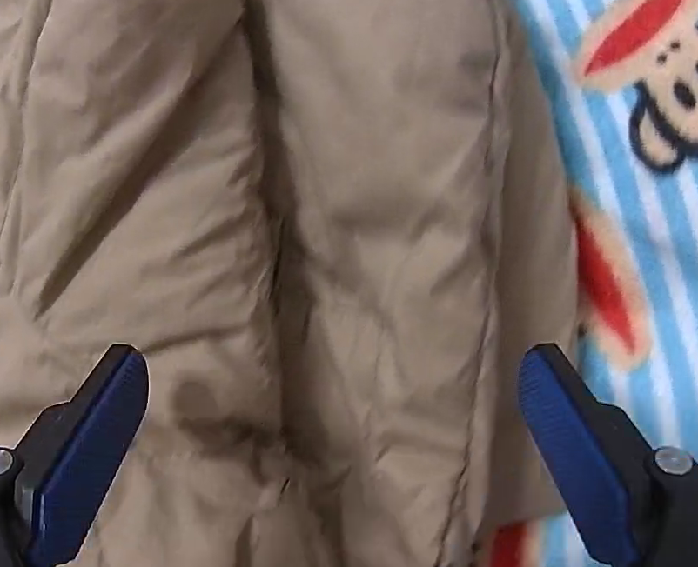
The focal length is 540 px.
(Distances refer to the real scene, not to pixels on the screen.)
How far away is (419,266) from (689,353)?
0.339 ft

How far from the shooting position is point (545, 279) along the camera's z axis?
16.2 cm

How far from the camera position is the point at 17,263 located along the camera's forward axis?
0.455 ft

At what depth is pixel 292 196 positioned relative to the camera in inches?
5.88

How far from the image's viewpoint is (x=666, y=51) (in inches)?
6.00

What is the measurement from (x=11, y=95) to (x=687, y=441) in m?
0.249

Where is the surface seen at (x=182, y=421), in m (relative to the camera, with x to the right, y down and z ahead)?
(-0.043, 0.037, 0.133)

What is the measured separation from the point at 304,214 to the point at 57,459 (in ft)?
0.318

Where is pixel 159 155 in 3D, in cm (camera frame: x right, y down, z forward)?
(-5.1, -3.4, 13.4)

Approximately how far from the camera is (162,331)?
13.4 centimetres

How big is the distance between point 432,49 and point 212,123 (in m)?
0.062

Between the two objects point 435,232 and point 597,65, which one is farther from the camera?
point 597,65

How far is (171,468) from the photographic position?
13.2 cm

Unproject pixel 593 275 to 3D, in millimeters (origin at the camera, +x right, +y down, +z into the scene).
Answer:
(84, -1, 170)

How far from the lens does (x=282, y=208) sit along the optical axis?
151 millimetres

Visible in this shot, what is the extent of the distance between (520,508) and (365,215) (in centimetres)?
11.7

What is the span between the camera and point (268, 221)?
14.9 cm

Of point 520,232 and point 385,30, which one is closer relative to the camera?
point 385,30

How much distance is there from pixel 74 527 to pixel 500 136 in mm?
125

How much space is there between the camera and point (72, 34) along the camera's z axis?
12.0cm

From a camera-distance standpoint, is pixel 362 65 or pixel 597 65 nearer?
pixel 362 65
